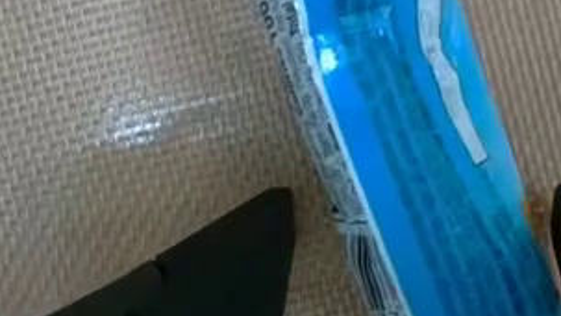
Depth-wise, the spot at pixel <261, 259> or the spot at pixel <56, 207>: which comes first?
spot at pixel <261, 259>
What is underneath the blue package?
A beige surface with a woven texture is under the blue package.
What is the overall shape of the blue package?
Rectangular
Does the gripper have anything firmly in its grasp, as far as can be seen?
No, nothing appears to be firmly held by the gripper.
What's the distance from my viewpoint to the bright blue Granola Bar at <378, 87> (inches)? Number only.
3.5
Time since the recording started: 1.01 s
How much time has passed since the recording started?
1.01 s
